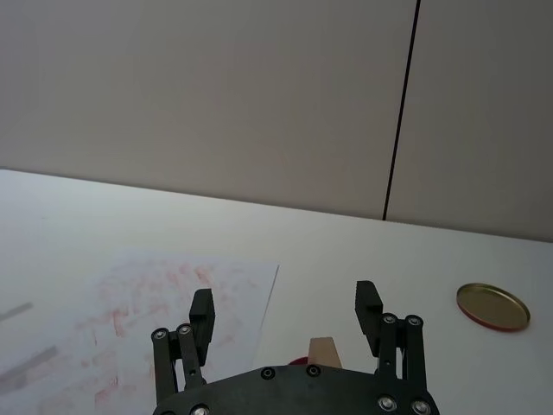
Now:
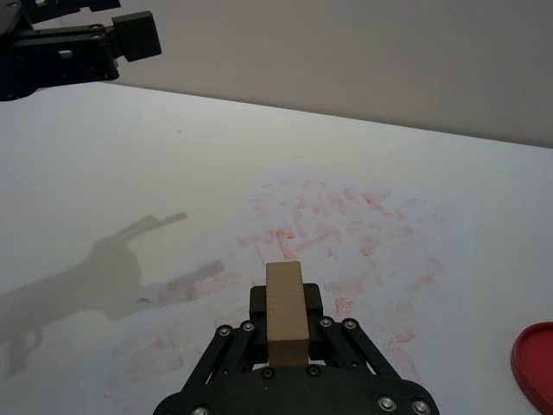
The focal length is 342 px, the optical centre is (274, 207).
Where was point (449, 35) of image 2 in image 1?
[263, 137]
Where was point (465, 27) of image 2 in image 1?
[271, 132]
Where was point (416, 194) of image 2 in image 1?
[238, 265]
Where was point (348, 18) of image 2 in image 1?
[188, 121]
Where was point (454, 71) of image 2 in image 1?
[271, 162]
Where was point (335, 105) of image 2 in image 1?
[189, 187]
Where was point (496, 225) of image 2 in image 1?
[290, 285]
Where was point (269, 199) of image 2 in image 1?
[114, 281]
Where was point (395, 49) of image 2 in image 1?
[227, 145]
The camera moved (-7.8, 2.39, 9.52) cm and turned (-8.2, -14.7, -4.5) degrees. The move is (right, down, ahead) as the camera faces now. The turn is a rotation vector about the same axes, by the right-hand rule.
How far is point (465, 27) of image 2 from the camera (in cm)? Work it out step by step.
Same point in image 1: (271, 132)
Lens distortion: small
Corrected for the turn = (271, 132) rotated by (8.2, 14.7, 4.5) degrees = (371, 78)
Shift in x = 371 - 465 = -94 px
Pixels from centre = 371 - 274 = 97 px
Depth = (focal length · move right - pixels from centre · move ahead) / shift = (342 · (-7.8) - 97 · 9.52) / (-94) = (-2667.6 - 923.44) / (-94) = -3591.04 / (-94) = 38.2 cm
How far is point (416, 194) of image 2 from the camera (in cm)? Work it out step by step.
Same point in image 1: (238, 265)
Lens distortion: small
Corrected for the turn = (238, 265) rotated by (8.2, 14.7, 4.5) degrees = (324, 216)
Shift in x = 324 - 416 = -92 px
Pixels from centre = 324 - 274 = 50 px
Depth = (focal length · move right - pixels from centre · move ahead) / shift = (342 · (-7.8) - 50 · 9.52) / (-92) = (-2667.6 - 476) / (-92) = -3143.6 / (-92) = 34.2 cm
